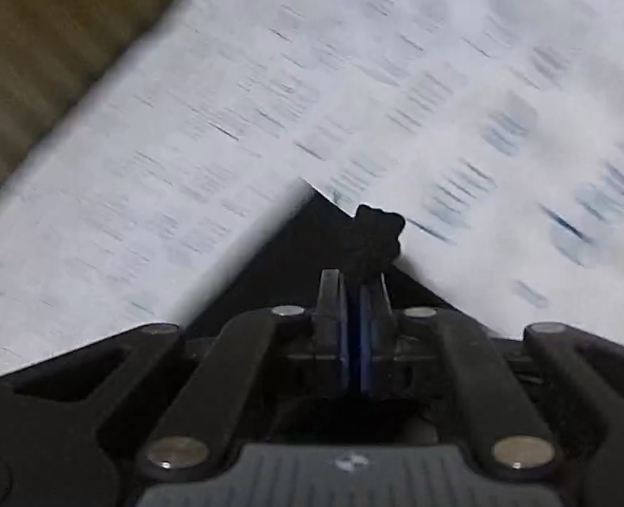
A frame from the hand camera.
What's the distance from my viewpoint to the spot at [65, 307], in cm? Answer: 42.7 cm
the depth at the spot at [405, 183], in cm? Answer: 24.9 cm
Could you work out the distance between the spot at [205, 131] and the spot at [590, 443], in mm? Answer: 408 mm
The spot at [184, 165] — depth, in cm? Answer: 42.9 cm
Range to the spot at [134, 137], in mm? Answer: 552 mm
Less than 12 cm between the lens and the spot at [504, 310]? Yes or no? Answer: no
